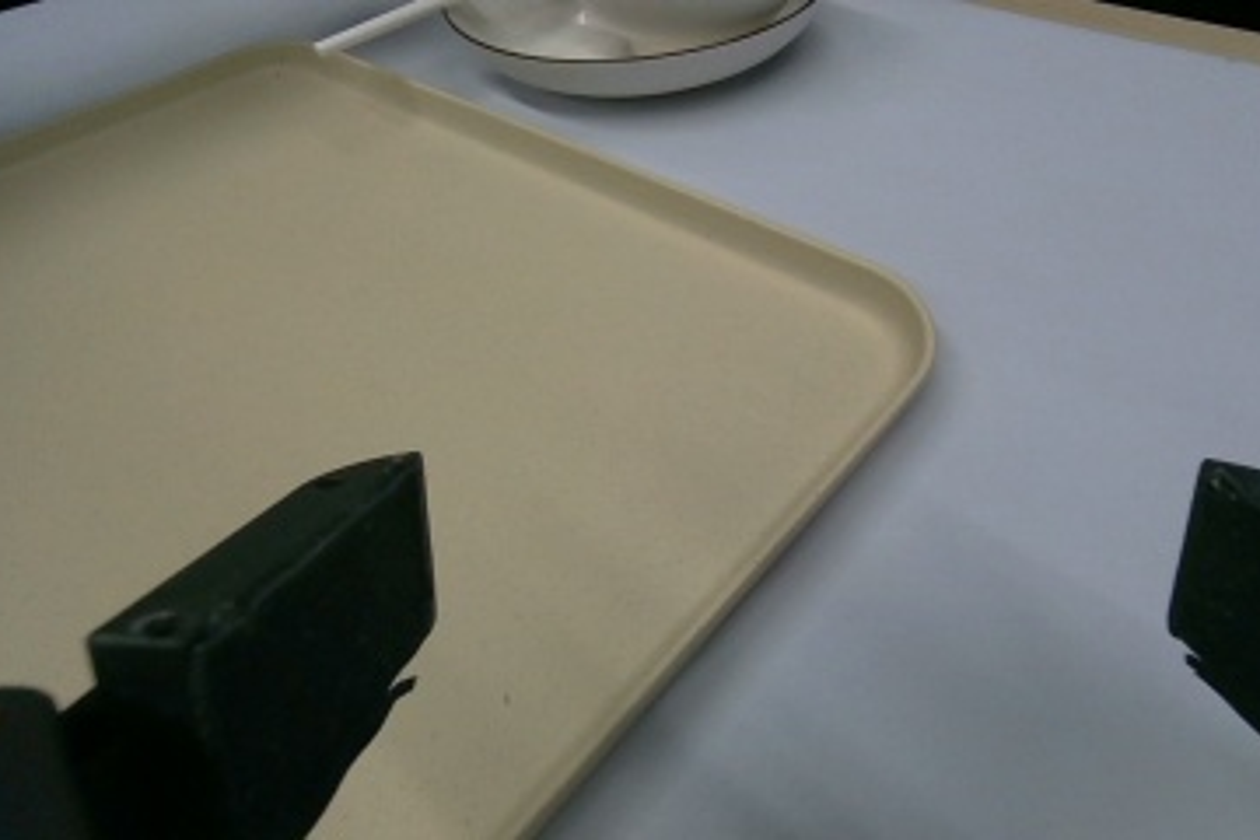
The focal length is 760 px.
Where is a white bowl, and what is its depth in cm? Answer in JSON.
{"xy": [638, 71], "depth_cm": 30.7}
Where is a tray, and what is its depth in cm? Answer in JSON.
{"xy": [320, 274], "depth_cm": 26.2}
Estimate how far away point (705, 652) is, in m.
0.169
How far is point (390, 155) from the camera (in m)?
0.311
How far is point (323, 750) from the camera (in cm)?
6.8
